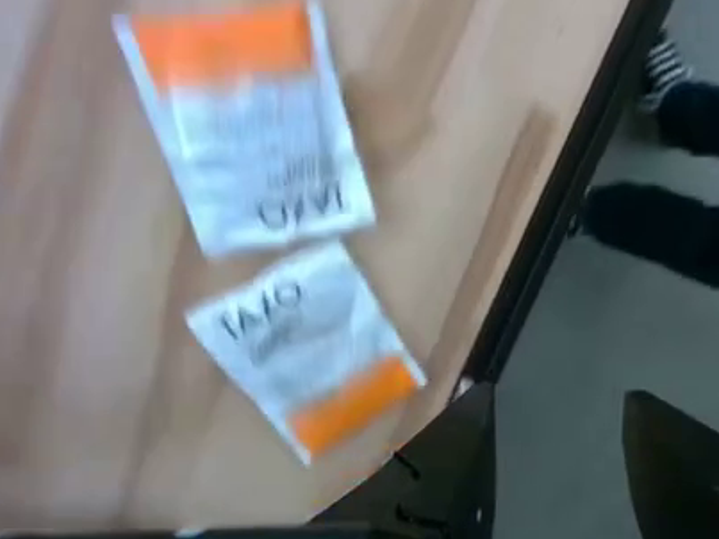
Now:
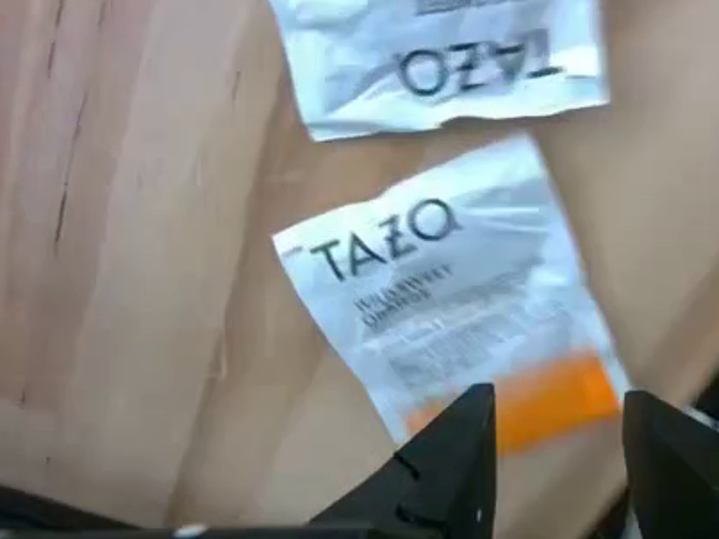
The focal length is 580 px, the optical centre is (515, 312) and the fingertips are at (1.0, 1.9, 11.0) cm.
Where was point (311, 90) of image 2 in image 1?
[206, 233]
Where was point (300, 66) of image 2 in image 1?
[199, 222]
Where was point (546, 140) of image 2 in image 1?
[348, 240]
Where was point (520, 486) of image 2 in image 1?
[361, 458]
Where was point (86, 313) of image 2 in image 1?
[49, 387]
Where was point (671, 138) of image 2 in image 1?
[416, 232]
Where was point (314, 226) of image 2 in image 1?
[213, 307]
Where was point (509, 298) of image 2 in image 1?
[340, 332]
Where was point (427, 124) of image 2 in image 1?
[279, 242]
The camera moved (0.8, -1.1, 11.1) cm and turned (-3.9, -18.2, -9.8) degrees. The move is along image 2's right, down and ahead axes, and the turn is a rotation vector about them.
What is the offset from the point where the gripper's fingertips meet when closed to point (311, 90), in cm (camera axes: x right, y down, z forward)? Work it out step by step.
In image 1: (206, 233)
Lens distortion: small
Corrected for the turn = (206, 233) rotated by (3.9, 18.2, 9.8) degrees = (430, 170)
Disparity in x = 430 - 311 = 119 px
Pixels from centre = 430 - 515 = -85 px
Depth = (focal length × move right - pixels from centre × move ahead) / disparity = (580 × 0.8 - (-85) × 11.1) / 119 = (464 - (-943.5)) / 119 = 1407.5 / 119 = 11.8 cm
Right of the camera = (x - centre x) × depth / focal length = (311 - 515) × 11.8 / 580 = -4.2 cm
Down from the camera = (y - centre y) × depth / focal length = (90 - 312) × 11.8 / 580 = -4.5 cm
Offset = (right, down, depth) - fingertips = (-4.2, -4.5, 11.8) - (1.0, 1.9, 11.0) = (-5.2, -6.4, 0.8) cm
If I closed now, would that point be between the fingertips? no
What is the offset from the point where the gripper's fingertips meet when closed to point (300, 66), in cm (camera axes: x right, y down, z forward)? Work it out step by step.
In image 1: (199, 222)
Lens distortion: small
Corrected for the turn = (199, 222) rotated by (3.9, 18.2, 9.8) degrees = (426, 159)
Disparity in x = 426 - 300 = 126 px
Pixels from centre = 426 - 515 = -89 px
Depth = (focal length × move right - pixels from centre × move ahead) / disparity = (580 × 0.8 - (-89) × 11.1) / 126 = (464 - (-987.9)) / 126 = 1451.9 / 126 = 11.5 cm
Right of the camera = (x - centre x) × depth / focal length = (300 - 515) × 11.5 / 580 = -4.3 cm
Down from the camera = (y - centre y) × depth / focal length = (66 - 312) × 11.5 / 580 = -4.9 cm
Offset = (right, down, depth) - fingertips = (-4.3, -4.9, 11.5) - (1.0, 1.9, 11.0) = (-5.3, -6.8, 0.5) cm
If I closed now, would that point be between the fingertips? no
